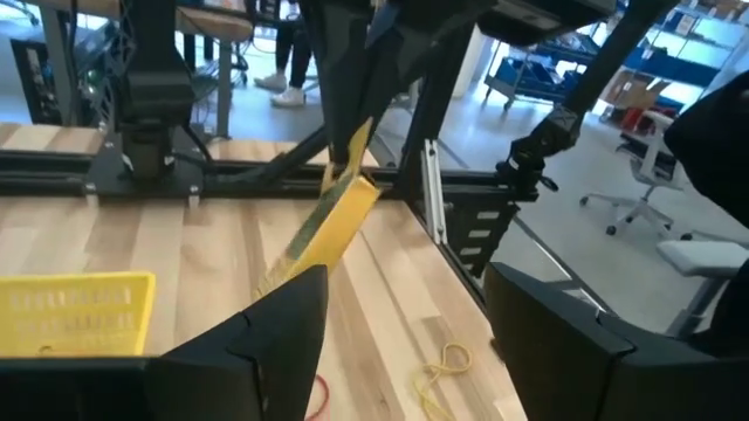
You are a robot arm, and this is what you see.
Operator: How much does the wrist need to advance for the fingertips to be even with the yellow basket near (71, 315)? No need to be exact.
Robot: I'd say 15 cm.
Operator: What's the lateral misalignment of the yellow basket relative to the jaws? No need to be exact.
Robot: Probably 25 cm left.
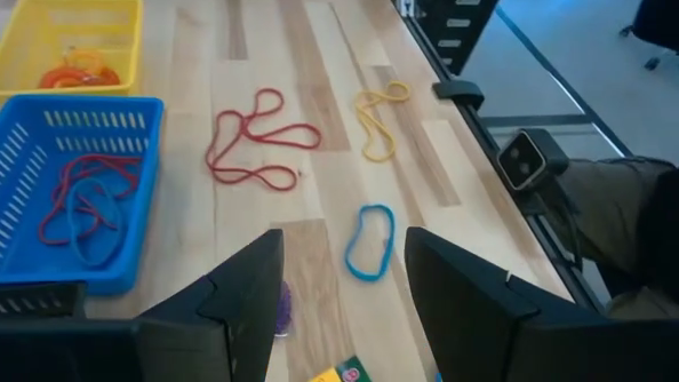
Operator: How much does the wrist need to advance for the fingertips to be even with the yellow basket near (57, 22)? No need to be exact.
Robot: I'd say 32 cm.
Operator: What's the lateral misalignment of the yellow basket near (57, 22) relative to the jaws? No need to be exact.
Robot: Probably 28 cm left.
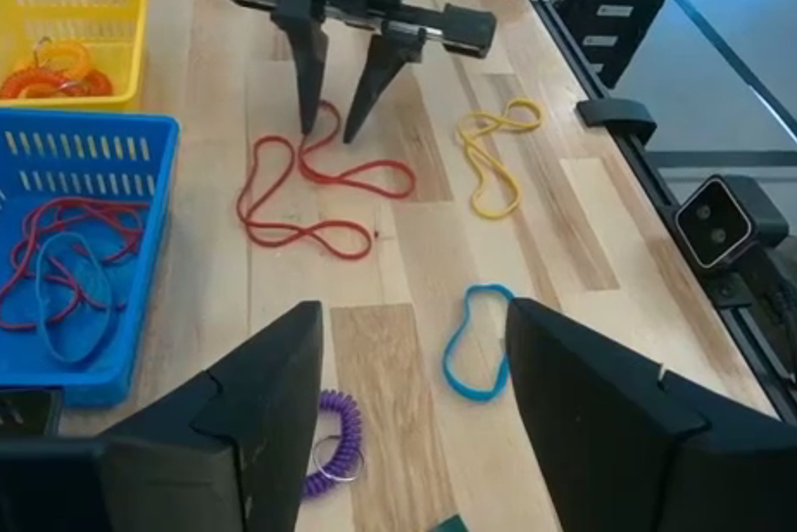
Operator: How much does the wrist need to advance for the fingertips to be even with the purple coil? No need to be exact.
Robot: I'd say 13 cm.
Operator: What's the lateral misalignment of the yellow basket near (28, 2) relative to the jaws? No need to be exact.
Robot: Probably 26 cm left.
